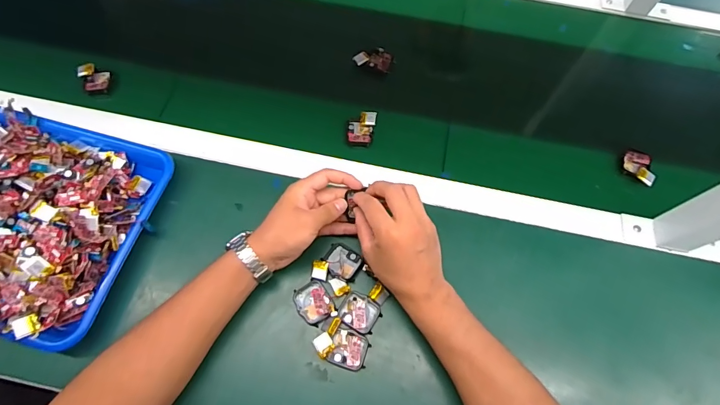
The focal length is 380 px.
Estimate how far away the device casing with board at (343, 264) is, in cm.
46.9
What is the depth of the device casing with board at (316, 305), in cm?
44.5
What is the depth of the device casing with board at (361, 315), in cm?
44.5
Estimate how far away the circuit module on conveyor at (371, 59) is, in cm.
60.4
